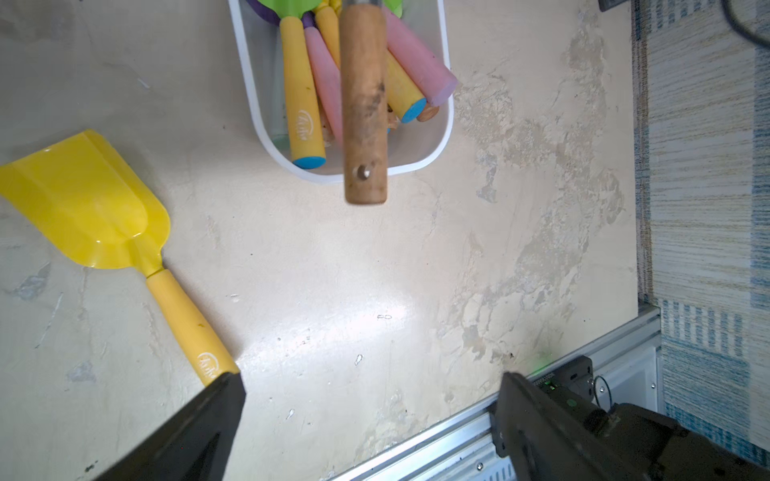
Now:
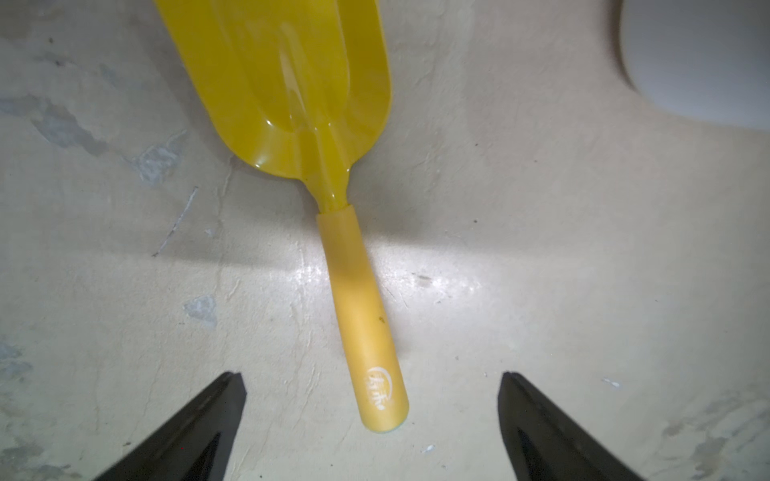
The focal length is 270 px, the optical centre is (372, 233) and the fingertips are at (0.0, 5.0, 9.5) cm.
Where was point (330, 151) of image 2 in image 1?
[145, 245]
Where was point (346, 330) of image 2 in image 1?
[180, 340]
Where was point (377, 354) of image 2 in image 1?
[203, 346]
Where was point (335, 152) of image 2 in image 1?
[148, 245]
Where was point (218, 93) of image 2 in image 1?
[62, 237]
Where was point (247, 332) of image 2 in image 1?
[121, 377]
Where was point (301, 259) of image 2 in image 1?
[147, 312]
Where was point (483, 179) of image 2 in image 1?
[246, 231]
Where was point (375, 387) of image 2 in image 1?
[206, 365]
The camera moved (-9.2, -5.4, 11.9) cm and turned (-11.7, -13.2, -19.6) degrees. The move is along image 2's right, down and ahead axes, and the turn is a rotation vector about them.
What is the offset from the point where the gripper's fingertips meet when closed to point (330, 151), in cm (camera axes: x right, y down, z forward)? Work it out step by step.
In image 1: (145, 245)
Lens distortion: small
Without the rotation = (145, 245) rotated by (11.7, 13.2, 19.6) degrees = (245, 133)
Parallax in x = 245 - 330 = -85 px
Pixels from centre = 245 - 372 = -127 px
Depth = (focal length × move right - pixels from centre × move ahead) / parallax = (270 × (-9.2) - (-127) × 11.9) / (-85) = (-2484 - (-1511.3)) / (-85) = -972.7 / (-85) = 11.4 cm
Right of the camera ≈ -1.8 cm
Down from the camera ≈ -3.3 cm
Offset = (right, down, depth) - fingertips = (-1.8, -3.3, 11.4) - (0.0, 5.0, 9.5) = (-1.8, -8.3, 1.9) cm
Between the fingers? no
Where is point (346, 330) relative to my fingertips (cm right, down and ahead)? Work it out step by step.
In image 1: (180, 340)
Lens distortion: small
Without the rotation = (180, 340) rotated by (11.7, 13.2, 19.6) degrees = (254, 223)
Parallax in y = 223 - 330 = -107 px
Pixels from centre = 223 - 233 = -10 px
Depth = (focal length × move down - pixels from centre × move ahead) / parallax = (270 × (-5.4) - (-10) × 11.9) / (-107) = (-1458 - (-119)) / (-107) = -1339 / (-107) = 12.5 cm
Right of the camera ≈ -1.2 cm
Down from the camera ≈ 4.2 cm
Offset = (right, down, depth) - fingertips = (-1.2, 4.2, 12.5) - (0.0, 5.0, 9.5) = (-1.2, -0.8, 3.0) cm
Between the fingers? no
